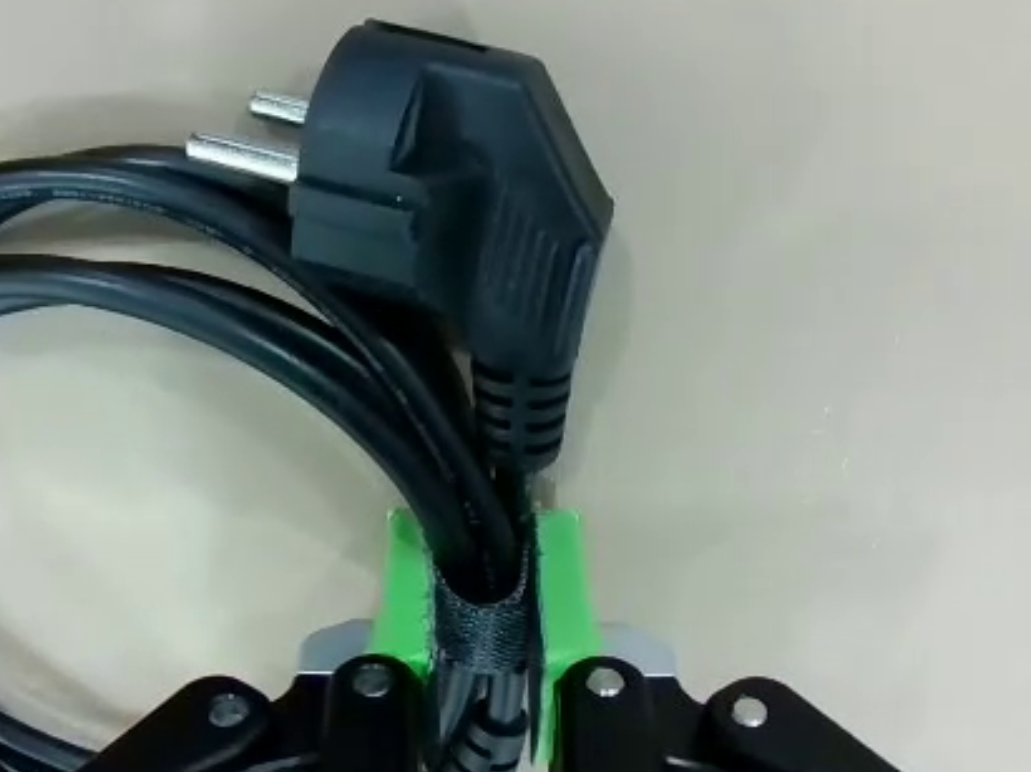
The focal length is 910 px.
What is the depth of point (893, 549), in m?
0.16
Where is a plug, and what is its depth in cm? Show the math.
Position in the image: (428, 189)
Endpoints: (378, 292), (565, 105)
Apparent span = √((565 − 378)² + (292 − 105)²) = 264 px
True span ≈ 3.5 cm
Depth = focal length × true span ÷ apparent span = 910 × 3.5 ÷ 264 = 12.1 cm
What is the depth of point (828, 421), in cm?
14.8
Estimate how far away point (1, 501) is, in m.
0.16
